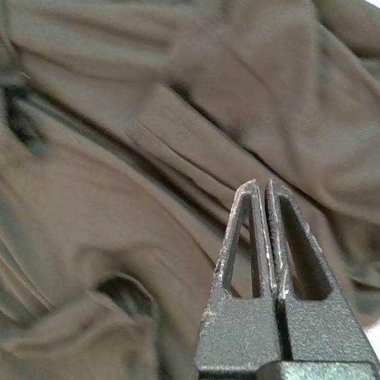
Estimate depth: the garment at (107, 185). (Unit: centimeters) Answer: 24.6 cm.
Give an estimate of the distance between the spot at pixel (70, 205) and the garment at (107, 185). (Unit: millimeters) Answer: 35 mm.
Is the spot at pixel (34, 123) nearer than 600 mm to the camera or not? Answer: Yes.
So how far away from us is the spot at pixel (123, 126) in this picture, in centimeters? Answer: 23.0 cm.
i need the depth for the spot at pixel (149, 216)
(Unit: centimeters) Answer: 24.2 cm.
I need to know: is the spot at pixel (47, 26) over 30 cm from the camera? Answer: No.
